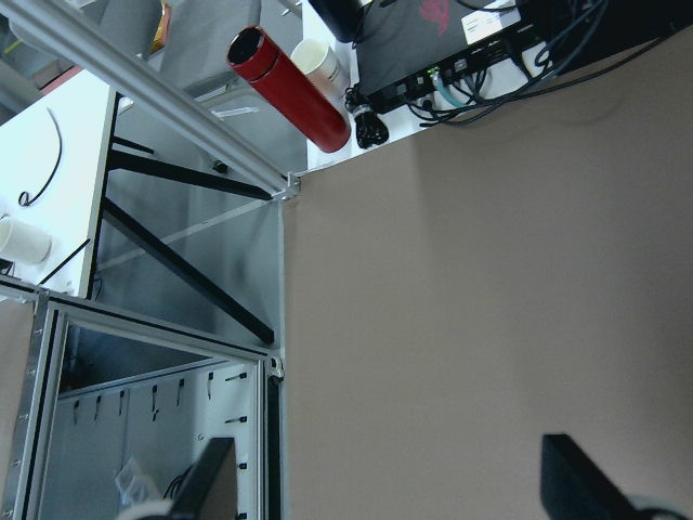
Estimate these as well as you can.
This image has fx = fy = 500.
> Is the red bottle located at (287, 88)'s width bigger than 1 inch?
yes
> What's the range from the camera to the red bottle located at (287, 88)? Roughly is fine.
about 26 inches
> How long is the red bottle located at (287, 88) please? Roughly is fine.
about 8 inches
